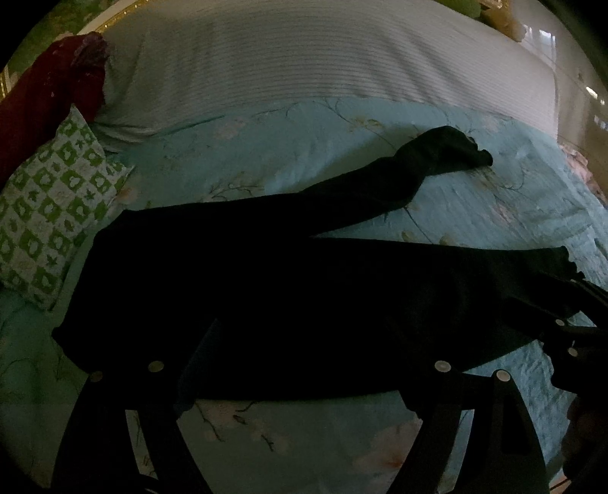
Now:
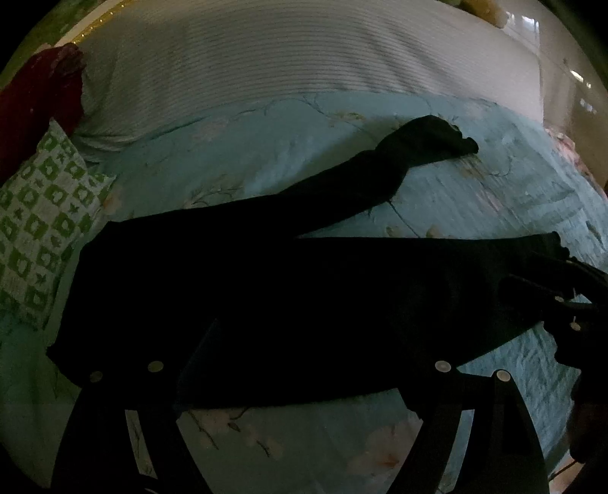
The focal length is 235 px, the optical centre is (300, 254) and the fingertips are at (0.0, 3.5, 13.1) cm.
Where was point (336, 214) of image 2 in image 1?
[351, 217]
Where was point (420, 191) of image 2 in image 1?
[435, 199]
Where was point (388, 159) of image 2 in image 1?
[405, 166]
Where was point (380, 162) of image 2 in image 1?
[398, 169]
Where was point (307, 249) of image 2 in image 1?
[317, 249]
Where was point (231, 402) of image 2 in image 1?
[239, 395]
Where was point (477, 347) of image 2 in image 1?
[483, 354]
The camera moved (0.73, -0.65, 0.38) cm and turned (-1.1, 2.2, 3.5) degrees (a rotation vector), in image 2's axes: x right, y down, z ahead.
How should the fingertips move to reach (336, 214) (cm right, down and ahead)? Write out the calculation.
Match in image 1: (351, 217)
Lens distortion: small
Corrected for the turn = (351, 217) rotated by (1.1, -2.2, -3.5) degrees = (339, 210)
Disparity in y = 210 - 214 = -4 px, too small to triangulate
Depth by eye ~ 23.7 cm
Right of the camera = (x - centre x) * depth / focal length = (336 - 300) * 23.7 / 235 = 3.6 cm
Down from the camera = (y - centre y) * depth / focal length = (214 - 254) * 23.7 / 235 = -4.0 cm
Offset = (right, down, depth) - fingertips = (3.6, -4.0, 23.7) - (0.0, 3.5, 13.1) = (3.6, -7.5, 10.6) cm
Between the fingers? no
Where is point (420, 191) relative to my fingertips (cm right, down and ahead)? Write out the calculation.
Match in image 1: (435, 199)
Lens distortion: too large to triangulate
Depth by eye ~ 27.4 cm
Right of the camera ~ 15.9 cm
Down from the camera ~ -8.4 cm
Offset = (right, down, depth) - fingertips = (15.9, -8.4, 27.4) - (0.0, 3.5, 13.1) = (15.9, -11.9, 14.3) cm
Between the fingers? no
